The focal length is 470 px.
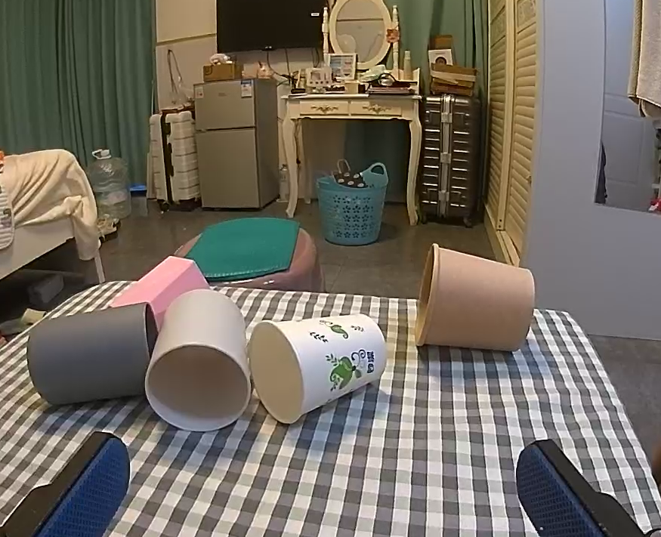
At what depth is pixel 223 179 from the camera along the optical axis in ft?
9.216

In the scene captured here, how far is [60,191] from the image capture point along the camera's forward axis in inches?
60.58

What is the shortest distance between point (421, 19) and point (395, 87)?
57.6 cm

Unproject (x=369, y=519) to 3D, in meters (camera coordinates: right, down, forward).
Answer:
(0.021, 0.136, 0.228)

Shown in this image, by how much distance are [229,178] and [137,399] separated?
102.35 inches

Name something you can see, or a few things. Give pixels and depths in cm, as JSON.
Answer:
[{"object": "brown paper cup", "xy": [477, 307], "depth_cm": 35.6}, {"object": "white cup", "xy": [202, 374], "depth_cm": 29.0}, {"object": "pink faceted cup", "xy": [168, 280], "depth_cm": 41.9}, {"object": "printed paper cup", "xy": [319, 367], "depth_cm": 29.1}, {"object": "grey cup", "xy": [92, 363], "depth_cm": 30.5}]

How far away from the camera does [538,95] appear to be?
117.7 centimetres

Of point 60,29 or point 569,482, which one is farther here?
point 60,29

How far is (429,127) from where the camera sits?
2.354 meters

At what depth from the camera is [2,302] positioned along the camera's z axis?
154.1 cm

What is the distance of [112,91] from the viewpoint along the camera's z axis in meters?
3.181

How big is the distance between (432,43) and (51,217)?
7.379 feet

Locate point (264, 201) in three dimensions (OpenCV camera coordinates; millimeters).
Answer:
(-414, -428, 2919)

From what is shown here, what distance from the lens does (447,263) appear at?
14.28 inches

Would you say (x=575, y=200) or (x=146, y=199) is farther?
(x=146, y=199)

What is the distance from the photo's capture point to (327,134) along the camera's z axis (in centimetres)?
275.7

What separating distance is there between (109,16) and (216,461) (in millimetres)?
3786
